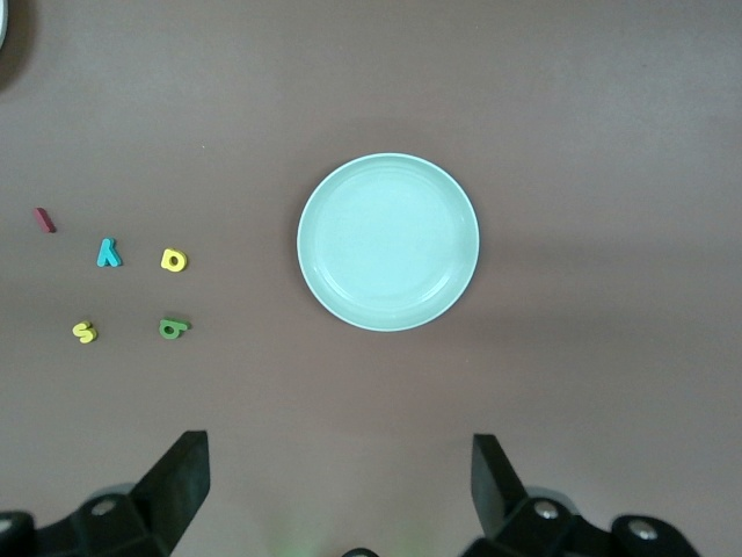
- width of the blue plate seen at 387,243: 197 millimetres
